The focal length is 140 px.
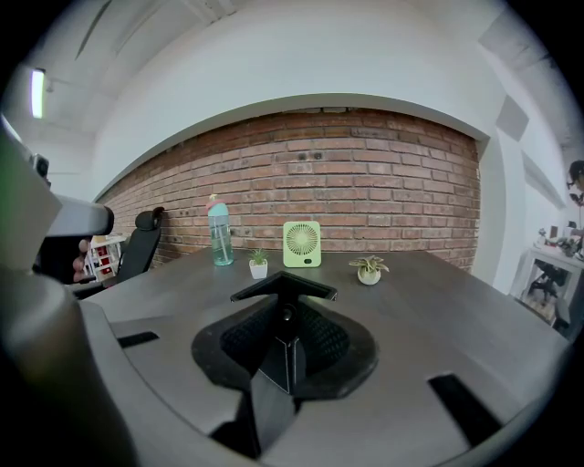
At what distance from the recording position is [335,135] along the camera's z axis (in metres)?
0.55

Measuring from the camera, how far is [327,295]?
0.15 meters

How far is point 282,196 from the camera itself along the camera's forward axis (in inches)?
25.16

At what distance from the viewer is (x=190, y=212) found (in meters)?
0.76

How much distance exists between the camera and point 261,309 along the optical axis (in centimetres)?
8.3

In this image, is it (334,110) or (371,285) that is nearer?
(371,285)

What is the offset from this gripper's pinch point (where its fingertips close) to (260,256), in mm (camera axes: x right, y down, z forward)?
(-89, 28, 315)

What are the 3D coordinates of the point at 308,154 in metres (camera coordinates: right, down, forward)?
(0.082, -0.351, 0.584)

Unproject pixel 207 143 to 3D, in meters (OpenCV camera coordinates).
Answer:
(-0.493, -0.516, 0.662)

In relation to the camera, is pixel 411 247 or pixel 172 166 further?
pixel 172 166

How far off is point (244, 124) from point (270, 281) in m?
0.80

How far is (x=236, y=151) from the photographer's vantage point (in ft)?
2.10

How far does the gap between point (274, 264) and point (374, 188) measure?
55.0cm

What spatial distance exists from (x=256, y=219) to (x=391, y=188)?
664 millimetres

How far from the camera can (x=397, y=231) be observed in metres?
0.56

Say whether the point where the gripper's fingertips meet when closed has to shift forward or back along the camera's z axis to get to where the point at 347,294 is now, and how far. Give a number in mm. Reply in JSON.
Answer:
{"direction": "forward", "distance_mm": 213}

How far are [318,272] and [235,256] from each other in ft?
1.25

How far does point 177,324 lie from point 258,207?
1.849ft

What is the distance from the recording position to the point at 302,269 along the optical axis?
47.1cm

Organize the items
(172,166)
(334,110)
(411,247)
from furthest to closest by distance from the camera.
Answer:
(172,166), (411,247), (334,110)

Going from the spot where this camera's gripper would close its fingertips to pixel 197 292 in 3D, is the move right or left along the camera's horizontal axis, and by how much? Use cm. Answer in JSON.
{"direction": "left", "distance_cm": 25.8}

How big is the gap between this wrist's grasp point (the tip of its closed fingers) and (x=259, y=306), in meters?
0.03

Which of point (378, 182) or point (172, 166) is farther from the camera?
point (172, 166)

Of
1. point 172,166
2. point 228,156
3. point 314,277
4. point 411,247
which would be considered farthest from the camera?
point 172,166

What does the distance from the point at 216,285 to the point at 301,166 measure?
0.58 m

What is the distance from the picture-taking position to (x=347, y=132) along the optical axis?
1.749ft

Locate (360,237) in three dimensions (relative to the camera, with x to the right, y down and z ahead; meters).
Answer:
(0.326, 0.031, 0.603)
